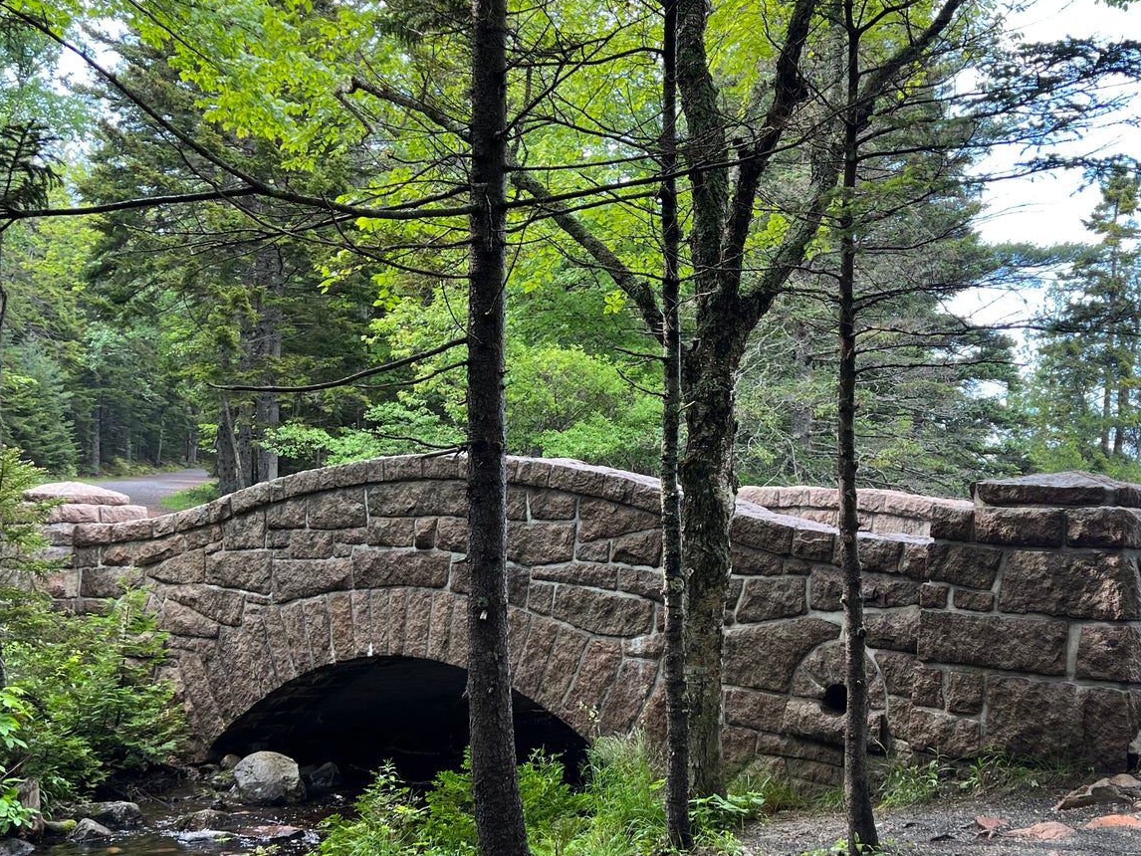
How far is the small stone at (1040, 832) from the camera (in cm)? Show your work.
Edges: (1007, 835), (1072, 827)
Real size ≈ 28.8 cm
Apparent size = sqrt((1072 - 1007)^2 + (835 - 827)^2) = 65 px
Focal length ≈ 1080 px
Distance from the camera = focal length * real size / apparent size = 1080 * 28.8 / 65 = 478.5 cm
